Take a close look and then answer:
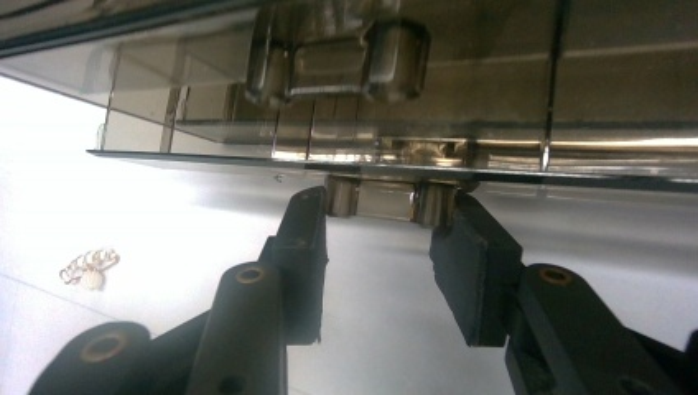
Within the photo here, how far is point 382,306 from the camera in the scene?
14.5 cm

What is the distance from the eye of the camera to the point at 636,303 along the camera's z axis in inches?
4.27

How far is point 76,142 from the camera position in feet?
0.861

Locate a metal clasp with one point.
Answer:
[374,199]

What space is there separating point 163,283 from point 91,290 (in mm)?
73

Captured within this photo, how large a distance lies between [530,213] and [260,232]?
0.393ft

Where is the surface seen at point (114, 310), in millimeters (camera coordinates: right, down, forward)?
(-148, 72, 224)

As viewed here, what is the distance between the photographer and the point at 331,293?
15.6cm

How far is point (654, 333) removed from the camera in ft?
0.347

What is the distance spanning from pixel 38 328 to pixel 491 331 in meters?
0.326

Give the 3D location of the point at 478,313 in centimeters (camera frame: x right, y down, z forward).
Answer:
(2.7, 2.4, 7.4)

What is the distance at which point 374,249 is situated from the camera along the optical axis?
149 millimetres

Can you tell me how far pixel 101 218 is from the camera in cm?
23.9

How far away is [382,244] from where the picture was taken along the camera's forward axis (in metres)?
0.147

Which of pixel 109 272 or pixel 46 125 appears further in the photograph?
pixel 46 125

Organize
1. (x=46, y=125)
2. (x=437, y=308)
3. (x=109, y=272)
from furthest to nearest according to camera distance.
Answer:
1. (x=46, y=125)
2. (x=109, y=272)
3. (x=437, y=308)

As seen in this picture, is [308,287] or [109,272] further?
[109,272]
